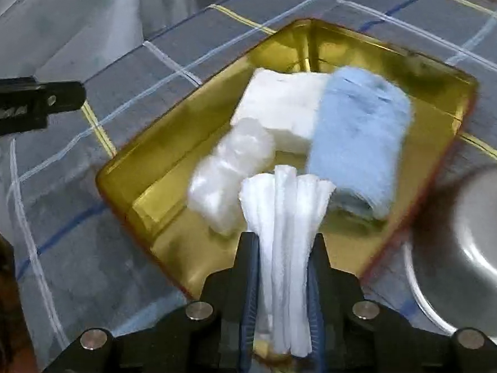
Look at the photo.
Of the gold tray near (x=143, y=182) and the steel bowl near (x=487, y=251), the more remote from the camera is the gold tray.
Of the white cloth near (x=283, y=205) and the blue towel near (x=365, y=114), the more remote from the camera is the blue towel.
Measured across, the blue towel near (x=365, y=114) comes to 6.0 cm.
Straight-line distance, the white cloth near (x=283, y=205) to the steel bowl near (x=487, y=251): 12.1 cm.
